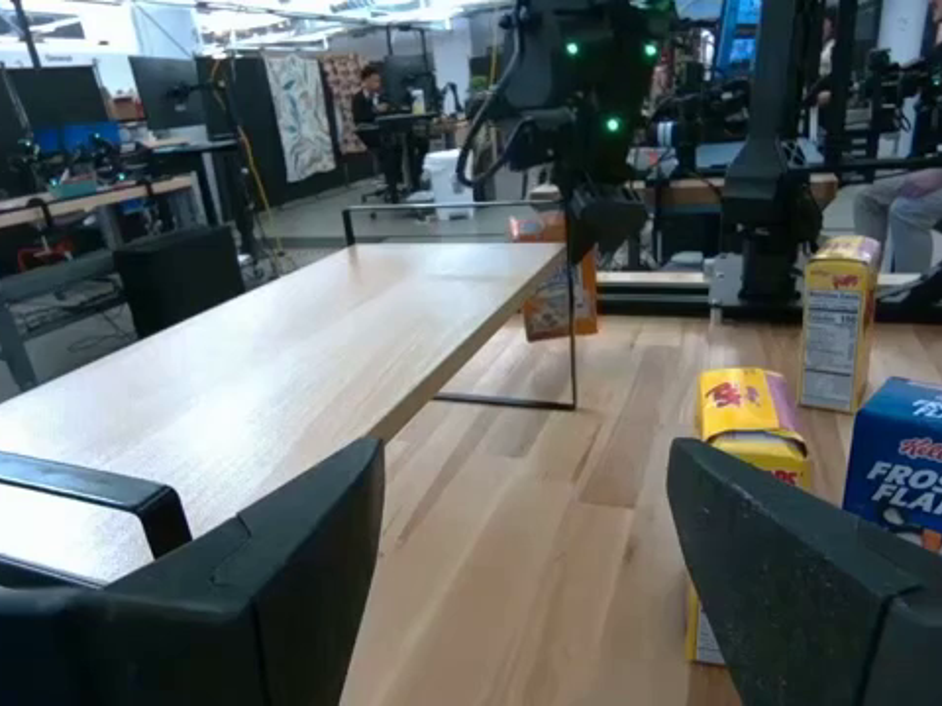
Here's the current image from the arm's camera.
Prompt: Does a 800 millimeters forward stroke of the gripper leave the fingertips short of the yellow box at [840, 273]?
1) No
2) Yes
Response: 1

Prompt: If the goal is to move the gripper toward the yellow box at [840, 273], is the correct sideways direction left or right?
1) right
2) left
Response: 1

